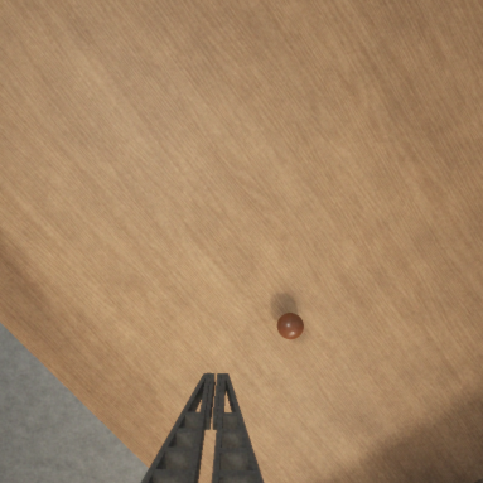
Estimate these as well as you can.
Input: Along the direction of approach, how far does the ball at (290, 325) lie ahead of the tips, in centimetres?
Output: 27.7 centimetres
Input: Point (104, 187): lateral and vertical shift needed to align the TCP, in centimetres?
Output: 17.9 centimetres to the left, 8.7 centimetres up
Input: Do we move right or left to line up with the ball at (290, 325)?
Output: right
